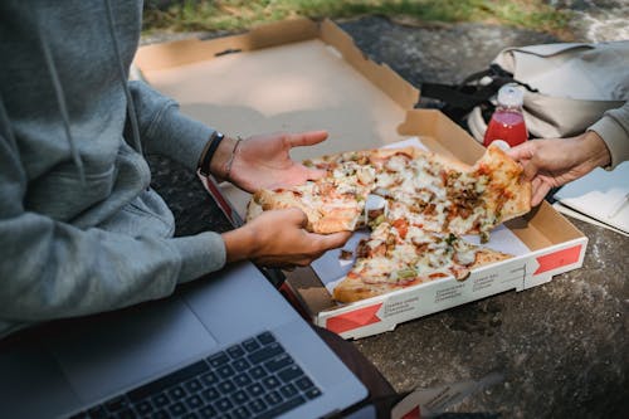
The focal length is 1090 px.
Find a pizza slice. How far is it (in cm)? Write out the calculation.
Position in the image: (408, 261)
Opposite edges: (336, 284), (508, 254)
Apparent size = sqrt((508 - 336)**2 + (284 - 254)**2) = 175 px
True size ~ 20.1 cm
Distance = focal length * true size / apparent size = 1090 * 20.1 / 175 = 125.2 cm
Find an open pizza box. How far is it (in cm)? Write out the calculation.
Position in the image: (354, 121)
Opposite edges: (172, 42), (527, 287)
Apparent size = sqrt((527 - 172)**2 + (287 - 42)**2) = 431 px
True size ~ 61.9 cm
Distance = focal length * true size / apparent size = 1090 * 61.9 / 431 = 156.5 cm
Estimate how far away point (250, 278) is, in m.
1.087
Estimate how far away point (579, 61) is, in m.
1.510
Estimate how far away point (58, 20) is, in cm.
96.7
